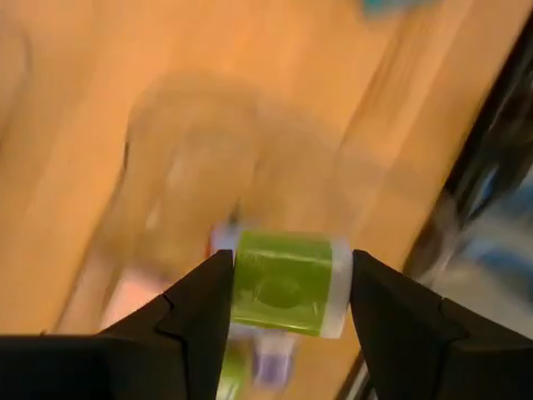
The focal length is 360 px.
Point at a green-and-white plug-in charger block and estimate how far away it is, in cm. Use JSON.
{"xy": [292, 267], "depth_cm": 10.2}
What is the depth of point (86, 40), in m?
0.252
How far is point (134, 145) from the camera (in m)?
0.262
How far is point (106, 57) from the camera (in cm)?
25.4
